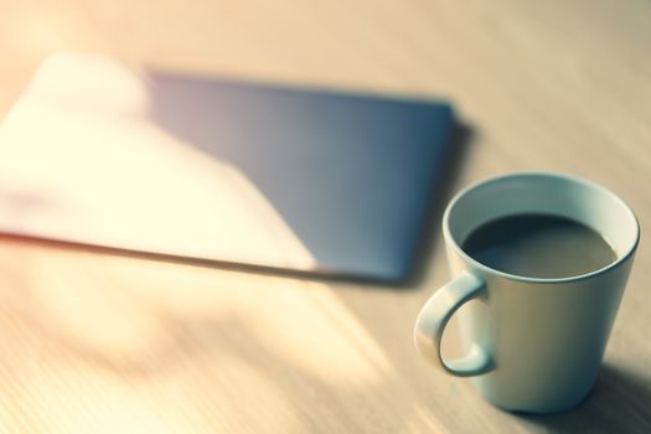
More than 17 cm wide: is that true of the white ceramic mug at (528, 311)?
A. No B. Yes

A.

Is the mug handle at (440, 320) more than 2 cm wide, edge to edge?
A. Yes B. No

A.

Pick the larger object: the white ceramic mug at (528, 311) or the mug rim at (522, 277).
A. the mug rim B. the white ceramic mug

B.

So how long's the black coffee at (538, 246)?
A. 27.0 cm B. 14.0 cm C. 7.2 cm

C.

